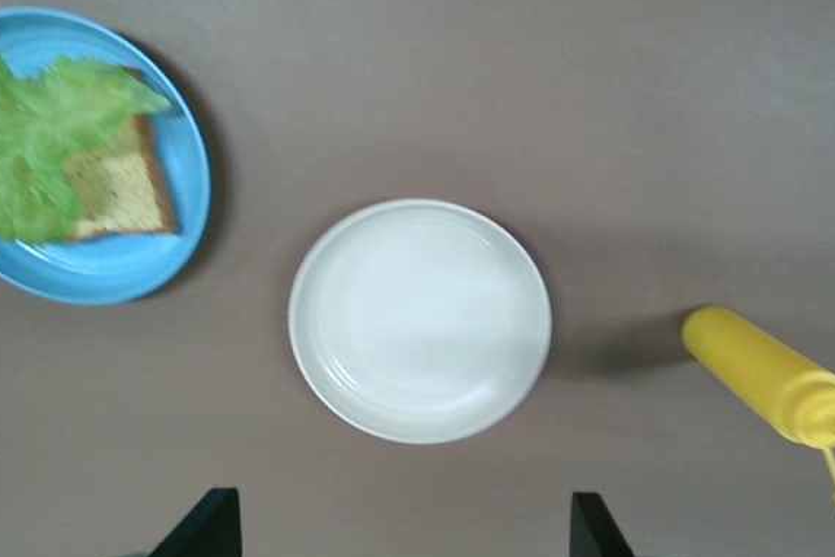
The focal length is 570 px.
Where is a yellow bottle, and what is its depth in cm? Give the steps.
Position in the image: (812, 407)
Opposite edges: (766, 422), (821, 369)
Apparent size = sqrt((821 - 766)**2 + (422 - 369)**2) = 76 px
Actual size ~ 4.6 cm
Depth = focal length * actual size / apparent size = 570 * 4.6 / 76 = 34.5 cm
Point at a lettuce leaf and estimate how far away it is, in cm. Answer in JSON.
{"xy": [34, 121], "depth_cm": 36.7}
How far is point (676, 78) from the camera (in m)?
0.402
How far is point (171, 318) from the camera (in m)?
0.452
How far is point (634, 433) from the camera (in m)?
0.491
